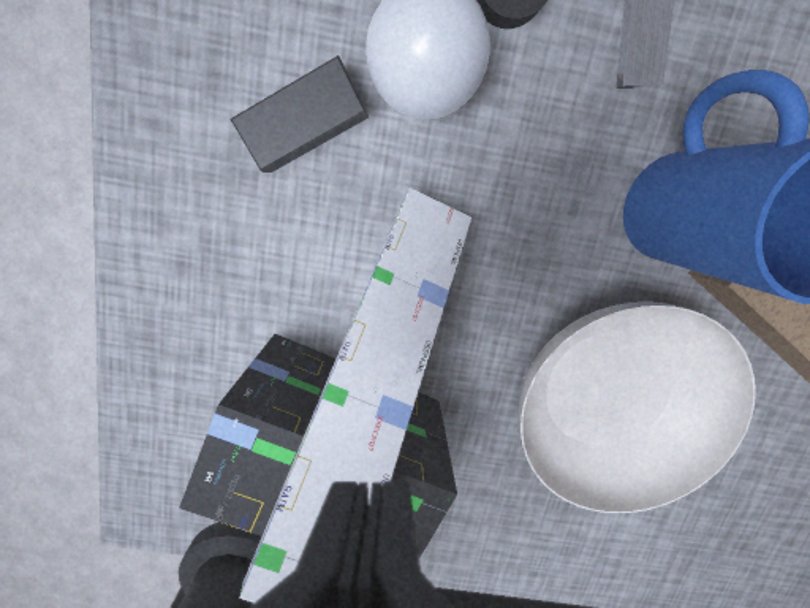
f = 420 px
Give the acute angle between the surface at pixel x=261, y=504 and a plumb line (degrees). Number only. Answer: 90
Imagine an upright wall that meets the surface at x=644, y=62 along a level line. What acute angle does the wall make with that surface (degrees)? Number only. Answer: 90
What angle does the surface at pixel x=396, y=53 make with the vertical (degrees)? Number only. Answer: 55
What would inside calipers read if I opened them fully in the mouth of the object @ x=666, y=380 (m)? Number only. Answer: 0.155
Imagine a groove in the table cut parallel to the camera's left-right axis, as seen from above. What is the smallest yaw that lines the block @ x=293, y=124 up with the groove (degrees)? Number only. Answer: 27
